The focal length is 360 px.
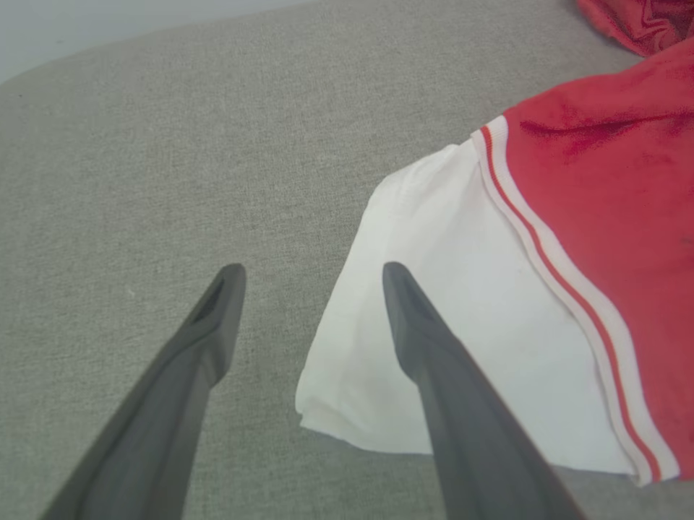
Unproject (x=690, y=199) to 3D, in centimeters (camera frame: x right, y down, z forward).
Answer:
(16.8, -2.9, 17.2)

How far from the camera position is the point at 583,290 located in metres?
0.162

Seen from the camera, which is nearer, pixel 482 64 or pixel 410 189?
pixel 410 189

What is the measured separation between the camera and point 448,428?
0.067 m

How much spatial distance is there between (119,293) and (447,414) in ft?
0.561

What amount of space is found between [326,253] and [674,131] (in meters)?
0.187

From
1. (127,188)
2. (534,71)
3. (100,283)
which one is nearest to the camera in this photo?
(100,283)

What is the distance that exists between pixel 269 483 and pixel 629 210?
205 millimetres

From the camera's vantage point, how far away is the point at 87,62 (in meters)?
0.284

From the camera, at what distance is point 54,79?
0.903 ft

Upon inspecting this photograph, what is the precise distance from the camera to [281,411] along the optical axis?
0.484 feet

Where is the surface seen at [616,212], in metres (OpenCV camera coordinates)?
(0.130, -0.023, 0.174)

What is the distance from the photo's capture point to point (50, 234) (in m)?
0.194

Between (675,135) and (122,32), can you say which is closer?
(675,135)

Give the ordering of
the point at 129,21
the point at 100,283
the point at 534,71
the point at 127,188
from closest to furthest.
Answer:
1. the point at 100,283
2. the point at 127,188
3. the point at 534,71
4. the point at 129,21

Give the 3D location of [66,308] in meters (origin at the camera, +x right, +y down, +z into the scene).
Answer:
(-0.145, 0.025, 0.172)

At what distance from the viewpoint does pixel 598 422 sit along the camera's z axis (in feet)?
0.470

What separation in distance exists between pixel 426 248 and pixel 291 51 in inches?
7.64

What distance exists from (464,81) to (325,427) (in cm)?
21.9

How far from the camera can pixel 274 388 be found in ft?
0.496

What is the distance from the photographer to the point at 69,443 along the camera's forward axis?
14.5 centimetres

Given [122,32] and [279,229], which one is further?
[122,32]

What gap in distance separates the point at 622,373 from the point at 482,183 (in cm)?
10.2
